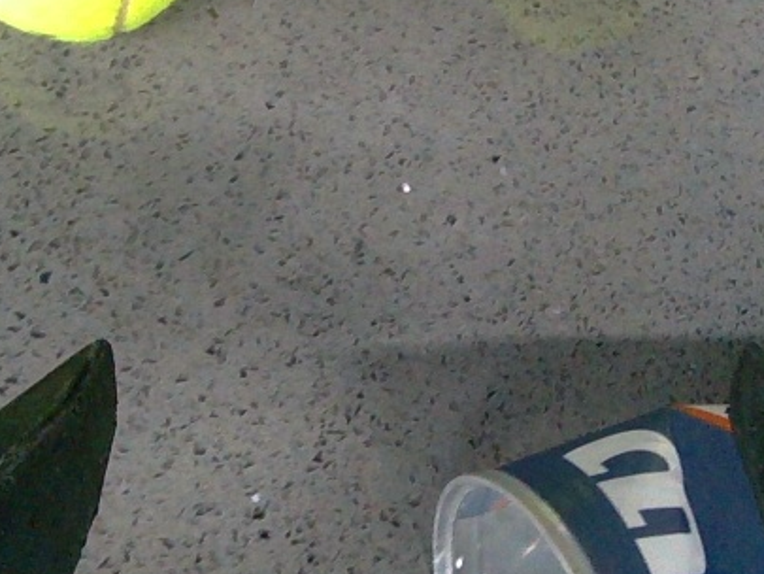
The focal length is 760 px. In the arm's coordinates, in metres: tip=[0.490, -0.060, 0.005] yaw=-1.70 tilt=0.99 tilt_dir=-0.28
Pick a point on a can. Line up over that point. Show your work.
Can: at (619, 544)
Going straight down, the gripper lands at: (290, 466)
Offset right in the image ≈ 0.054 m
Offset up in the image ≈ -0.018 m
Image right, in the arm's axes = (cos(yaw), sin(yaw)) = (cos(-1.70), sin(-1.70)) = (-0.129, -0.992)
Image up, in the arm's axes = (-sin(yaw), cos(yaw)) = (0.992, -0.129)
Move = offset right × image right + offset up × image up = 0.054 × (-0.129, -0.992) + (-0.018) × (0.992, -0.129) = (-0.025, -0.051) m
Goal = tip + move = (0.490, -0.060) + (-0.025, -0.051) = (0.465, -0.111) m
Length of the move = √((-0.025)² + (-0.051)²) = 0.057 m
Already lined up (within 0.02 m)? 0.057 ≥ 0.02, so no
